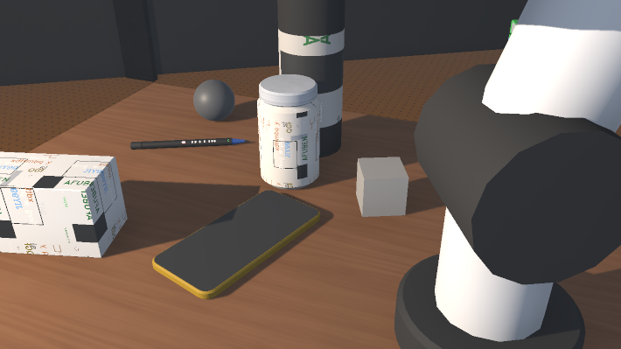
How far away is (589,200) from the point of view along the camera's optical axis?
0.303 metres

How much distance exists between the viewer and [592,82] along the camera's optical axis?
0.944 feet

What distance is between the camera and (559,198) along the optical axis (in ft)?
0.983

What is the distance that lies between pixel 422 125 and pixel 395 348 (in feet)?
0.547

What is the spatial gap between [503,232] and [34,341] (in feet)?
1.141

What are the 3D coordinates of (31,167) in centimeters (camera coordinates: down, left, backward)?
(-0.6, 25.6, -50.8)

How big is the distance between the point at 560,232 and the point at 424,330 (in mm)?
120

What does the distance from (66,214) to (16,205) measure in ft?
0.146

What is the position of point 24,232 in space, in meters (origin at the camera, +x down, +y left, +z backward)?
(0.052, 0.257, -0.501)

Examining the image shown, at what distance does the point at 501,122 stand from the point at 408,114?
99.17 inches

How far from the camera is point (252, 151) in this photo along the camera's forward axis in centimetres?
69.3

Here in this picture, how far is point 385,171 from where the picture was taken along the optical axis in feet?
1.829

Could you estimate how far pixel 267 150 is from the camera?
593mm

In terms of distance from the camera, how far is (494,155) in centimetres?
29.6

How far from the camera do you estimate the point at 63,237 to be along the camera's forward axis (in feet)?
1.639

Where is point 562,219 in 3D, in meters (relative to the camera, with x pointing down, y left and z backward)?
(0.025, -0.139, -0.307)

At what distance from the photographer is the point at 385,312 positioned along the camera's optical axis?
1.466ft

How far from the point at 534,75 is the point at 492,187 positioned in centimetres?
6.6
